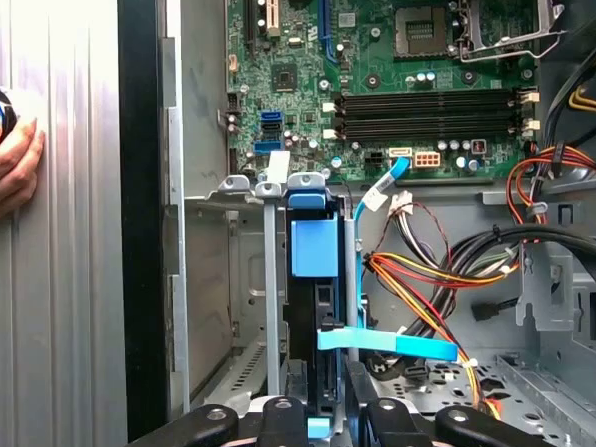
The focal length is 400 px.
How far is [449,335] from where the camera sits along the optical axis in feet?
0.836

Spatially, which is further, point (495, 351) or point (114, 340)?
point (114, 340)

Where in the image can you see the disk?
[314, 250]

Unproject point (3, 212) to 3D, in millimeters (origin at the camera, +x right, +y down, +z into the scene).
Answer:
(-270, -10, 360)

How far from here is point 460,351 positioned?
0.831ft

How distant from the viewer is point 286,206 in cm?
19.0

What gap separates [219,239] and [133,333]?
14.8 cm

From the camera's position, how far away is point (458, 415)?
0.341 feet

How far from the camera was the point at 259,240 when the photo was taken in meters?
0.344

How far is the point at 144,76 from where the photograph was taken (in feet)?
0.571

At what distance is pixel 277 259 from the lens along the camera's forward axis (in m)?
0.192

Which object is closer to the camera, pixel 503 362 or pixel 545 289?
pixel 545 289

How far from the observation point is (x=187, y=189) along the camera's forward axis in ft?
0.845

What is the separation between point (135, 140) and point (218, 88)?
160 millimetres

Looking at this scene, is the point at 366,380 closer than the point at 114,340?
Yes

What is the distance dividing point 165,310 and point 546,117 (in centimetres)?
31.1

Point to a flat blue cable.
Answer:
(387, 341)

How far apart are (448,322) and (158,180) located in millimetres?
263

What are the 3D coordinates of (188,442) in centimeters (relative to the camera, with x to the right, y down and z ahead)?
(-2.5, 5.1, 9.1)
